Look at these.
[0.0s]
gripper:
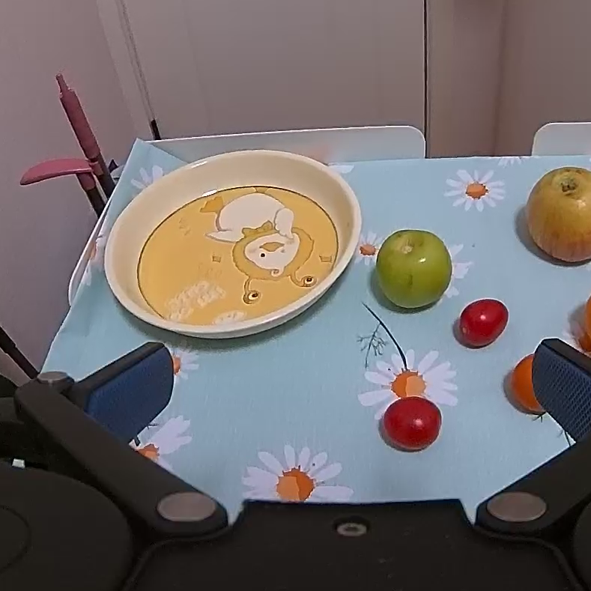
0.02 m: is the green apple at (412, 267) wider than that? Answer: Yes.
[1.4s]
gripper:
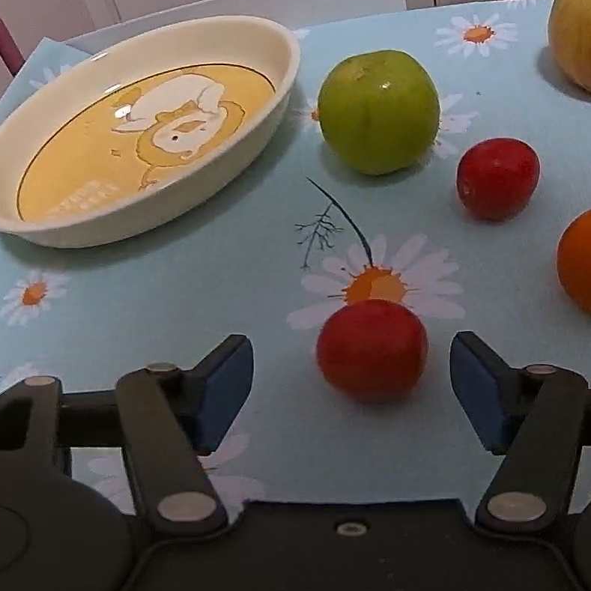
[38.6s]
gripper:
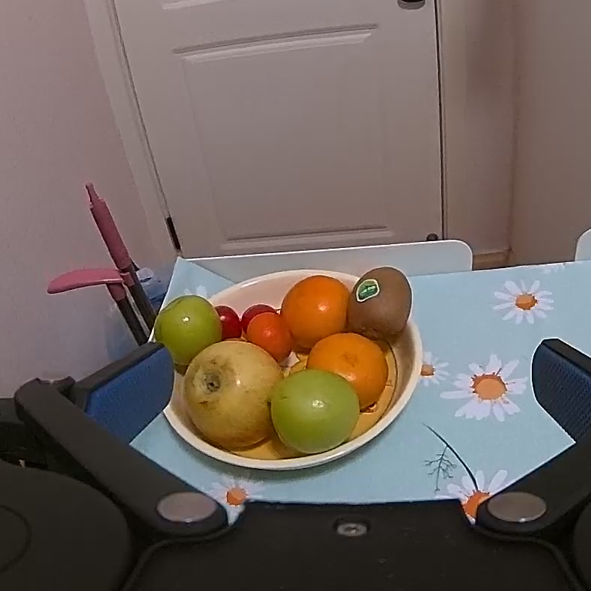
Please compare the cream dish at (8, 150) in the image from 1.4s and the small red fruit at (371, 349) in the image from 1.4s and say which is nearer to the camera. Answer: The small red fruit.
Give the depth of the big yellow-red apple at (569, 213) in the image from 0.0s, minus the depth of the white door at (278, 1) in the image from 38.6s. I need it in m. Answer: -0.821 m.
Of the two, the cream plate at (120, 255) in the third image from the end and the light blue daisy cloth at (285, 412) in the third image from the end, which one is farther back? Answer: The cream plate.
